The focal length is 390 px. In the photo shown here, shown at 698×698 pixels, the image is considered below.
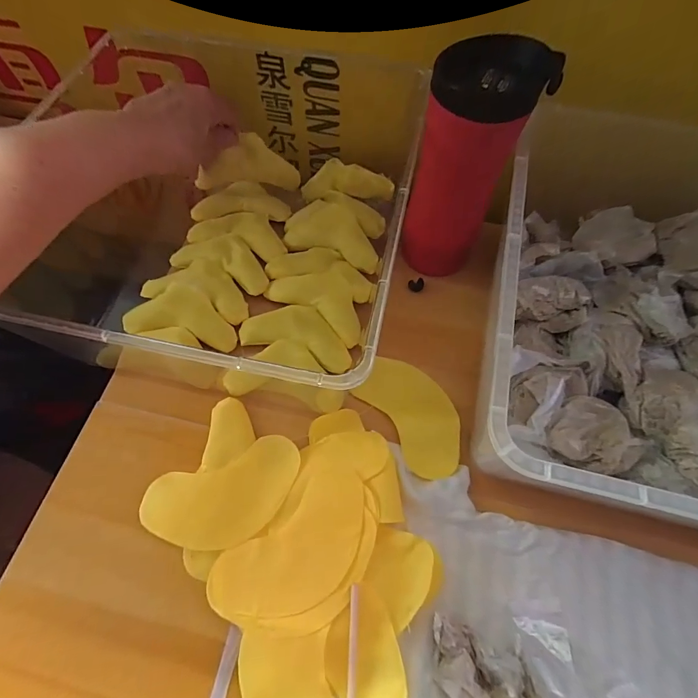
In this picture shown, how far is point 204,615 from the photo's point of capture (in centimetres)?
27.8

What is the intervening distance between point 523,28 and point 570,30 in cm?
7.0

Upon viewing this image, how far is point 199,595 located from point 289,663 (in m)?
0.080

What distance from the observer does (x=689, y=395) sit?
0.907 ft

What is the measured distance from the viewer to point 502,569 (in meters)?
0.290

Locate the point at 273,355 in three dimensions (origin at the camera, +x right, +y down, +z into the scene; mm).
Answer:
(-68, 6, 347)

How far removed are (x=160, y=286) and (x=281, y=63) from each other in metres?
0.236

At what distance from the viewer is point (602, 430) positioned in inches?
10.60

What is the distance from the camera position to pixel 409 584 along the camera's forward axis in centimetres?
27.3

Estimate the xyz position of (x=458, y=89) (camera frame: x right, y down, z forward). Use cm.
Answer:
(7.6, -18.0, 26.9)

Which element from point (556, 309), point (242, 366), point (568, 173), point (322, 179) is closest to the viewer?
point (242, 366)

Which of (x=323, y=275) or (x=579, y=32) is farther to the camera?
(x=579, y=32)

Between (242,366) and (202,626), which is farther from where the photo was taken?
(202,626)

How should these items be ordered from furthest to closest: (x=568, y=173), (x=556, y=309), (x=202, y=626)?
1. (x=568, y=173)
2. (x=556, y=309)
3. (x=202, y=626)

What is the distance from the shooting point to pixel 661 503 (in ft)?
0.596

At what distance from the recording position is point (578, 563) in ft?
0.949

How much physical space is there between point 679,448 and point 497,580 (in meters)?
0.154

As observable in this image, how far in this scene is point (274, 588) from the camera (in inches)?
10.87

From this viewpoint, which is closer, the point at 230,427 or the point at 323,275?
the point at 230,427

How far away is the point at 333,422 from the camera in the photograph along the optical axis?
0.334 metres

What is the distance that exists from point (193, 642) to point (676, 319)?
427mm

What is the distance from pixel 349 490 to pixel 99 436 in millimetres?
216

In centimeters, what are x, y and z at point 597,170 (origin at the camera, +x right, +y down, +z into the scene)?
(39.7, -28.4, 62.0)
